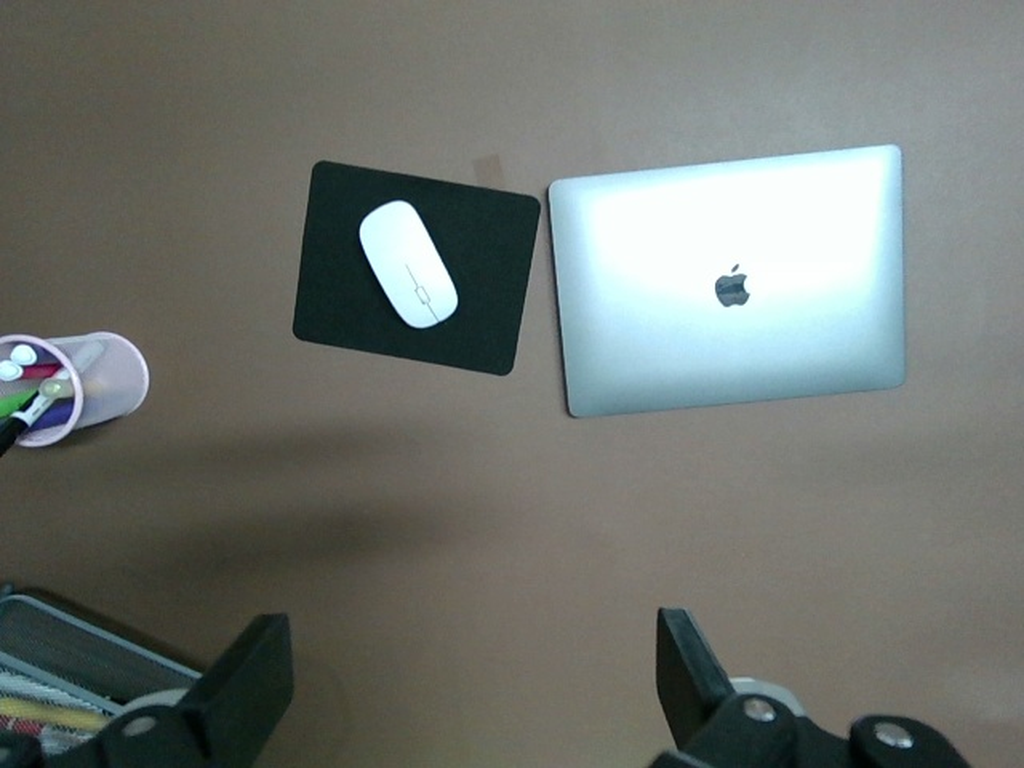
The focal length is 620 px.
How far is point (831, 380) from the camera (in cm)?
55.3
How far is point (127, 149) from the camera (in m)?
0.55
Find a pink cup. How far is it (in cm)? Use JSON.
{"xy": [80, 384], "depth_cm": 49.6}
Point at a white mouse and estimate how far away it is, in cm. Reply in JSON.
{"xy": [410, 266], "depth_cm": 53.3}
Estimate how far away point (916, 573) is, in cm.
58.0
